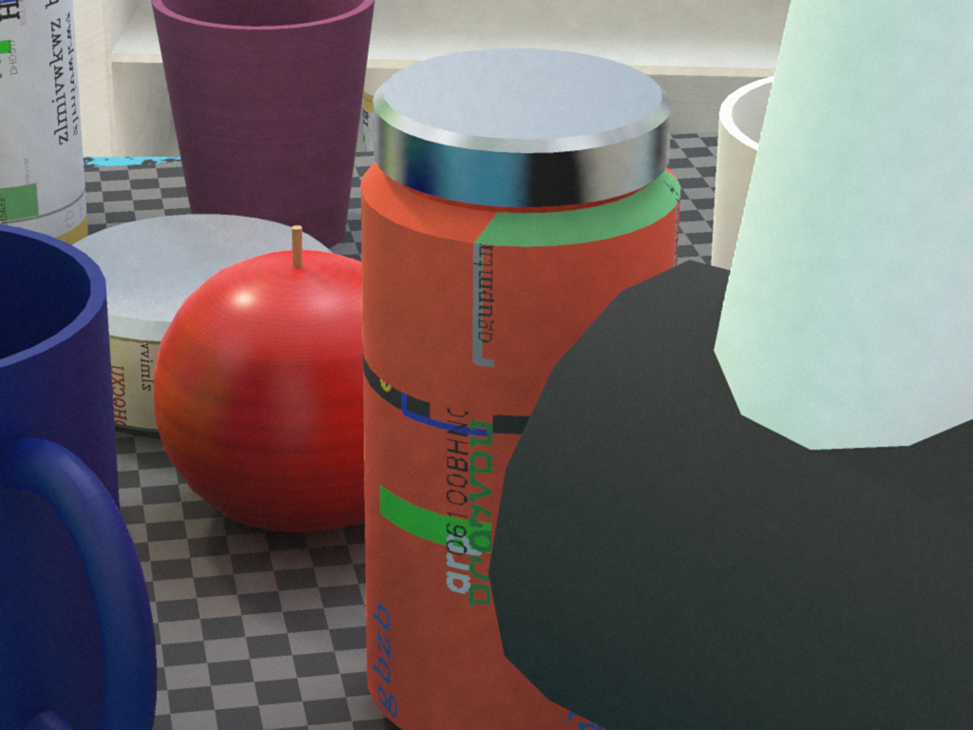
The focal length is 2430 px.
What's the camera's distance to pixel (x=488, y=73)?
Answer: The depth is 19.4 in.
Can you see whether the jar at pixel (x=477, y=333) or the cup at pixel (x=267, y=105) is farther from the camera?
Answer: I'd go with the cup.
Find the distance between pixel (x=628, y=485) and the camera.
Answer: Somewhere near 15.1 in.
